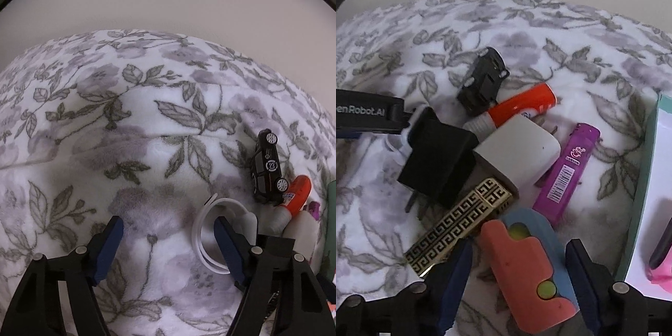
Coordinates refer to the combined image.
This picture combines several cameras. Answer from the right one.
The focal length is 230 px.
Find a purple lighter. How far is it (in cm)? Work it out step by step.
Position in the image: (569, 171)
Edges: (552, 166), (579, 179)
Size in the image = sqrt((579 - 552)^2 + (179 - 166)^2) = 30 px
Actual size ≈ 2.0 cm
Depth = focal length * actual size / size in the image = 230 * 2.0 / 30 = 15.3 cm
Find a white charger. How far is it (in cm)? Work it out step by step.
Position in the image: (520, 156)
Edges: (497, 129), (545, 171)
Size in the image = sqrt((545 - 497)^2 + (171 - 129)^2) = 64 px
Actual size ≈ 4.2 cm
Depth = focal length * actual size / size in the image = 230 * 4.2 / 64 = 15.1 cm
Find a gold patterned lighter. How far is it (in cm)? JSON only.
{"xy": [457, 230], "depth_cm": 13.4}
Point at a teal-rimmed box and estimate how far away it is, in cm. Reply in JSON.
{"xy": [643, 182], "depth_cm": 12.9}
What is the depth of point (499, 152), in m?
0.141
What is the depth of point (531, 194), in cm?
15.4
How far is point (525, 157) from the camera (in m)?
0.139
